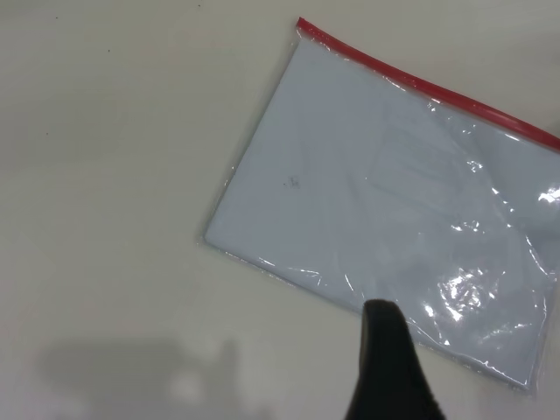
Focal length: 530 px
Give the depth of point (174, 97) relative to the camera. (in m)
0.466 metres
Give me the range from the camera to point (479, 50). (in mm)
549 millimetres
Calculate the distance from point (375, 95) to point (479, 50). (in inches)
5.2 inches
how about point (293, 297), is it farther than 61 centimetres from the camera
No
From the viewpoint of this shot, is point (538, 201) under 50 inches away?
Yes
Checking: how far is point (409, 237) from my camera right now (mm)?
475 millimetres
